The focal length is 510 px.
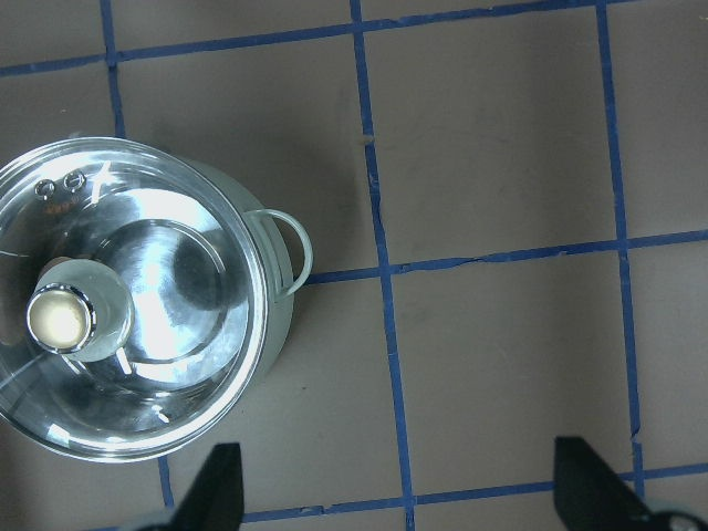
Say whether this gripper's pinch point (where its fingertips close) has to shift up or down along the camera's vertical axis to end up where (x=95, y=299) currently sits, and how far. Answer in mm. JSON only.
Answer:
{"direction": "up", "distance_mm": 36}

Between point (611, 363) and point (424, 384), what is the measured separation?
7.41 inches

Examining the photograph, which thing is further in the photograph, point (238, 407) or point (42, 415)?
point (238, 407)

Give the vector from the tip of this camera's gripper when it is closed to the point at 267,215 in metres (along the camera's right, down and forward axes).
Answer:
(-0.082, -0.096, 0.229)

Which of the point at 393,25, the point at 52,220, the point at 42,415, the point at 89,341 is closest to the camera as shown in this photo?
the point at 89,341

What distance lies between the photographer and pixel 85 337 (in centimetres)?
31.8

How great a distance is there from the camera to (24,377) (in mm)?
404

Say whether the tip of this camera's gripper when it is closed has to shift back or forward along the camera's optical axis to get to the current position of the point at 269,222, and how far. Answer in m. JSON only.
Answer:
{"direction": "forward", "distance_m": 0.258}

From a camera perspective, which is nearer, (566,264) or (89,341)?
(89,341)

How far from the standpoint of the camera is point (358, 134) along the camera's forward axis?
0.499 meters

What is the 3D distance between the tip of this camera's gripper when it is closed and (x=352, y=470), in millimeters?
390

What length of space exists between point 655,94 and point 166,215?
1.560 feet

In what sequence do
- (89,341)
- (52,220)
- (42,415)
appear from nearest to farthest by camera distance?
(89,341) < (42,415) < (52,220)

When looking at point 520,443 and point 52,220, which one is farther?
point 520,443

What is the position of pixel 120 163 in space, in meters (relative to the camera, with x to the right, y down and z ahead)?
(-0.182, -0.075, 0.386)

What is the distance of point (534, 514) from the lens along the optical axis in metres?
0.521

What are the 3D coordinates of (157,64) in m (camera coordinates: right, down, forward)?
(-0.197, -0.192, 0.495)

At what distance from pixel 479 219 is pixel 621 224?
0.140 metres

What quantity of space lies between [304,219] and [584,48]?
0.318m

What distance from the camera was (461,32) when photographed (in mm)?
492

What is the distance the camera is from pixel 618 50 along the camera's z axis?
0.492 meters

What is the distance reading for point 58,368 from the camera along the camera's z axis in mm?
434

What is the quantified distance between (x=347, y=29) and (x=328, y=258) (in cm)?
22.2

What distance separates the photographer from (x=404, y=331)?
510mm

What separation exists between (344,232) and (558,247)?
21.1 cm

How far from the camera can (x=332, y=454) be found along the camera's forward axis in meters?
0.517

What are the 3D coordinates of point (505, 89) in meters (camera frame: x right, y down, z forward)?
(0.140, -0.168, 0.495)
